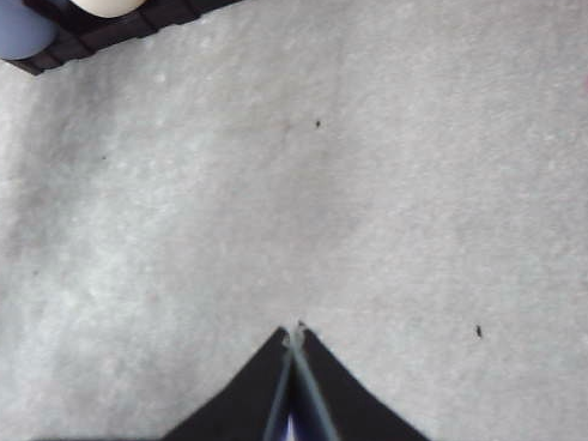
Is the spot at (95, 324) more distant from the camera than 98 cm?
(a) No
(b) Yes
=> a
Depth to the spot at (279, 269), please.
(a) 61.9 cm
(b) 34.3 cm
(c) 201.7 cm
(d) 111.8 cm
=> b
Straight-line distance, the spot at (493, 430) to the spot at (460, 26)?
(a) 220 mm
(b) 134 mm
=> a
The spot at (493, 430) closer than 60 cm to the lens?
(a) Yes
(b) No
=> a
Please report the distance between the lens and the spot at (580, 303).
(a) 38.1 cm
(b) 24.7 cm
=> b
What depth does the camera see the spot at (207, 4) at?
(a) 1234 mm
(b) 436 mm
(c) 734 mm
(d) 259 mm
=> b
